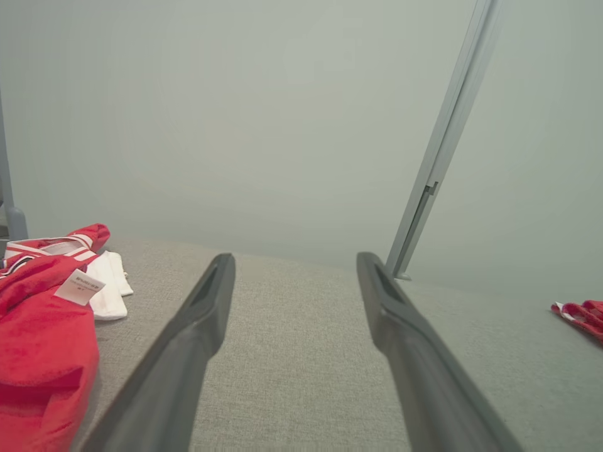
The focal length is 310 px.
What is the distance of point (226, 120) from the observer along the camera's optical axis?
0.696m

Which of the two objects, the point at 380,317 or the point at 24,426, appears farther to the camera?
the point at 24,426

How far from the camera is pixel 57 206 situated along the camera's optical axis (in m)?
0.759

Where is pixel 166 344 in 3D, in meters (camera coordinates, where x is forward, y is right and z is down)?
(0.067, -0.030, 0.026)

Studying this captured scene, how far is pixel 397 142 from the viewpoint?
0.719m

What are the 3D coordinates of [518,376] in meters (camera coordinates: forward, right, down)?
(0.324, 0.240, 0.167)

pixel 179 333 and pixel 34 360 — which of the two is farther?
pixel 34 360

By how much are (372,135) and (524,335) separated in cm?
49.0

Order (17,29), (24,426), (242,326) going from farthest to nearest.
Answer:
(17,29)
(242,326)
(24,426)

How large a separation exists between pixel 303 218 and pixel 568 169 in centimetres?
67.0

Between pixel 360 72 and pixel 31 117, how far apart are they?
737 millimetres

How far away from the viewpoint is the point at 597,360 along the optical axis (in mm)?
390

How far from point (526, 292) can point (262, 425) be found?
939 mm

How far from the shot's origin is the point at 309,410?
0.793 feet

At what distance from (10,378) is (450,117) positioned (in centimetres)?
82.0

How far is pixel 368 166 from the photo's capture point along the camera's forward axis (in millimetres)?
737

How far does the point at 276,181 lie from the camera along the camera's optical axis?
2.441ft

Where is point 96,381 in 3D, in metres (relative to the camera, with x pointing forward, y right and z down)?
(0.232, -0.161, 0.122)

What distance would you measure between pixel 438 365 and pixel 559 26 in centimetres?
89.9

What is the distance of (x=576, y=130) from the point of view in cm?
71.2

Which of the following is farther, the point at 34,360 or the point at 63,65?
the point at 63,65

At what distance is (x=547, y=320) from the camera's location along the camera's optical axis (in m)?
0.482

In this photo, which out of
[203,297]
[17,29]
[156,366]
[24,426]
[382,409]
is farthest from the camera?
[17,29]
